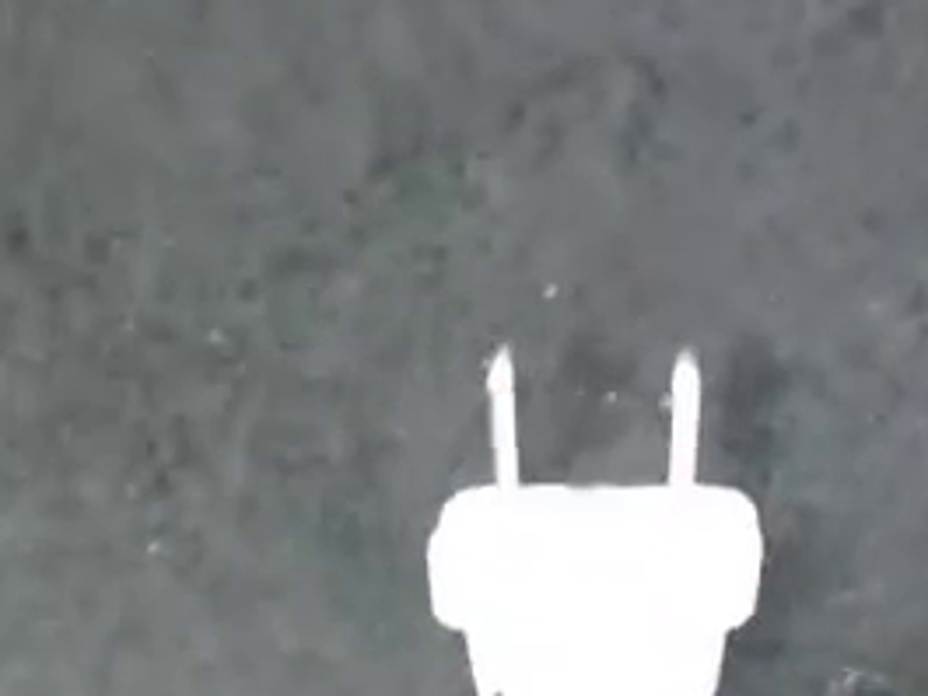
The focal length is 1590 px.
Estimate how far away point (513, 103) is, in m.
0.112
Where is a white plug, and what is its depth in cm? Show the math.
Pixel: (597, 596)
Opposite edges: (428, 568), (720, 669)
Apparent size = √((720 − 428)² + (669 − 568)²) = 309 px
Real size ≈ 2.3 cm
Distance from the camera = focal length × real size ÷ apparent size = 1590 × 2.3 ÷ 309 = 11.8 cm
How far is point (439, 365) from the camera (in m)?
0.120
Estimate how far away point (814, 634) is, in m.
0.129
